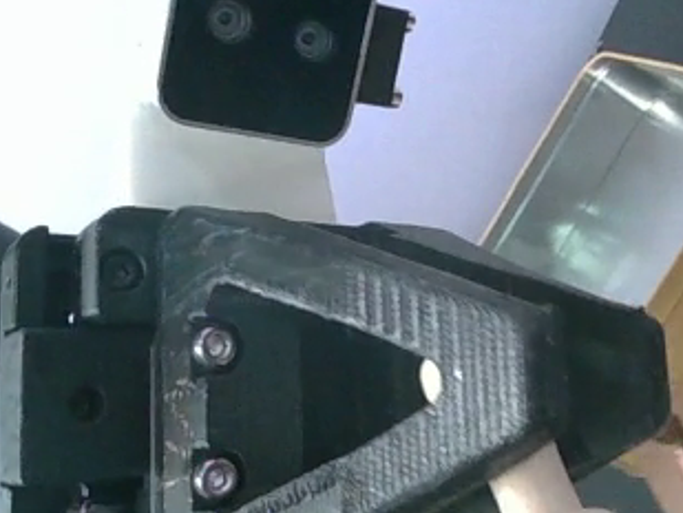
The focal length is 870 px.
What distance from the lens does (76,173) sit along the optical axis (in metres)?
0.643

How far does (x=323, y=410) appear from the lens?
149 mm

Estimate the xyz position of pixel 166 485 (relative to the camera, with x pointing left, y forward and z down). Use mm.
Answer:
(29, 146, 38)

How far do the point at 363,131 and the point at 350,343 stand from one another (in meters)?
0.545

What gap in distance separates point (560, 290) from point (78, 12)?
582mm

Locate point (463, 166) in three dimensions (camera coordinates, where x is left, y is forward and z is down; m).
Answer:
(-0.100, 0.704, -0.073)

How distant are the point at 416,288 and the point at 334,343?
4.1 cm

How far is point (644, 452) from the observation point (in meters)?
0.380

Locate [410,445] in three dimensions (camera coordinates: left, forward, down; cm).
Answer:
(-0.9, 11.0, 2.4)

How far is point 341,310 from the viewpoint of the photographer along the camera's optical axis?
124mm

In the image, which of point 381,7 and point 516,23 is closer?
point 381,7

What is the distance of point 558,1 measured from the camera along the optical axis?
2.291 feet

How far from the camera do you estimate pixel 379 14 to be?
18.4cm

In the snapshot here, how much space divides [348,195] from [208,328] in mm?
552

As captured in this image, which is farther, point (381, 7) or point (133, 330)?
point (381, 7)

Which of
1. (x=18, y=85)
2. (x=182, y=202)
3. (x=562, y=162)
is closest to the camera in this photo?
(x=182, y=202)

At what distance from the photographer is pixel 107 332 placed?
15.2 cm

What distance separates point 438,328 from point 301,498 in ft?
0.112

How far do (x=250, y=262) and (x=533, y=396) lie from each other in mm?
55

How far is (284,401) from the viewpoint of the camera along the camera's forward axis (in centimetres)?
14.6

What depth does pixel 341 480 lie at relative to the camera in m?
0.118

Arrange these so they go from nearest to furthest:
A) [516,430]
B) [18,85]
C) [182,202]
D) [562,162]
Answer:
[516,430]
[182,202]
[562,162]
[18,85]

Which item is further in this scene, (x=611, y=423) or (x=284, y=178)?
(x=284, y=178)
